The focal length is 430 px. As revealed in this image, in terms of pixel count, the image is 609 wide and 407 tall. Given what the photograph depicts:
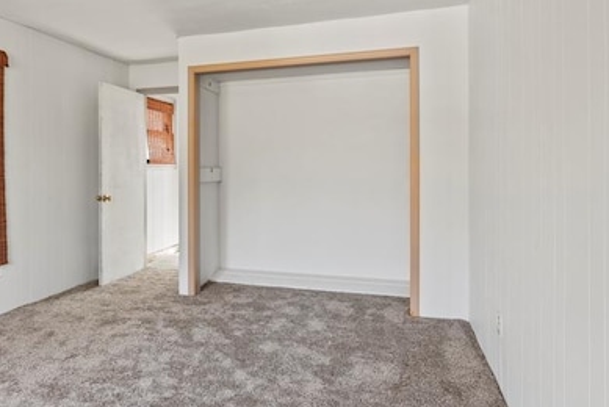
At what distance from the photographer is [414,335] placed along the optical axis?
323cm

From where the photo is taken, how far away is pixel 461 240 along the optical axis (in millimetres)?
3543

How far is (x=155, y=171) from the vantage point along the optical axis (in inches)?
238

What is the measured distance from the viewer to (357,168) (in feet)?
14.4

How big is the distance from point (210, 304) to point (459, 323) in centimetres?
198

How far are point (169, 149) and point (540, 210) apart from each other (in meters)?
5.53

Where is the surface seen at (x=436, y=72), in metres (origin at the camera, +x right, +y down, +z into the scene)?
(1.01, -1.03, 3.48)

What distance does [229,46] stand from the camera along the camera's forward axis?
377 cm

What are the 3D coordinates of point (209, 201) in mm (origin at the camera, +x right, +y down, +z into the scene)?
(-1011, -32, 4450)

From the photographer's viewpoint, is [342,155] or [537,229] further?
[342,155]

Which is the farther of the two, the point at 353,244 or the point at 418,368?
the point at 353,244

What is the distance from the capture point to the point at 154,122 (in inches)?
229

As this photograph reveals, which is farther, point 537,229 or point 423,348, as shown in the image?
point 423,348

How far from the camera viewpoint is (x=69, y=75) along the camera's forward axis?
4003mm

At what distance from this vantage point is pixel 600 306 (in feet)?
4.38

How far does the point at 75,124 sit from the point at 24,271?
1520 millimetres

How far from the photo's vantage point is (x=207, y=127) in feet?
14.3

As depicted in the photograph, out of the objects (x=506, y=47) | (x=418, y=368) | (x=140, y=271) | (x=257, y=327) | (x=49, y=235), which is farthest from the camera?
(x=140, y=271)

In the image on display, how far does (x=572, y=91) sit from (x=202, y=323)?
2.79 m

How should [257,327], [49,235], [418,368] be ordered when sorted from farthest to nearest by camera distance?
[49,235] → [257,327] → [418,368]

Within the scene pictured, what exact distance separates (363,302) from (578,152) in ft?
8.96

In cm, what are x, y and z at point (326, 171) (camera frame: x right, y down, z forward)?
(20, -34, 446)

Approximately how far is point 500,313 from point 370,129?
2286mm
